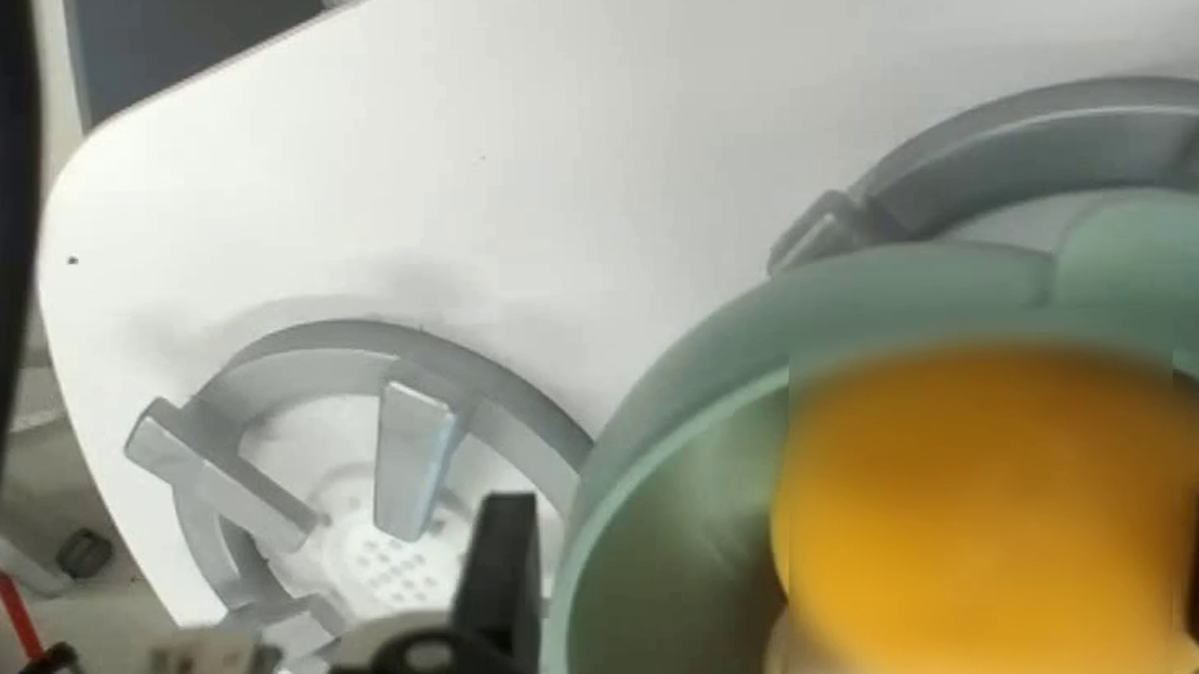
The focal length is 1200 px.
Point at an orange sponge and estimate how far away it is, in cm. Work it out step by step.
Position in the image: (994, 538)
Edges: (777, 489), (1190, 571)
Apparent size = √((1190 - 777)² + (571 - 489)²) = 421 px
Physical size ≈ 5.7 cm
Distance from the camera = focal length · physical size / apparent size = 1200 · 5.7 / 421 = 16.2 cm
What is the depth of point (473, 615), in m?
0.125
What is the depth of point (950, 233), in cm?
20.7
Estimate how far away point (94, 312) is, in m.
0.303
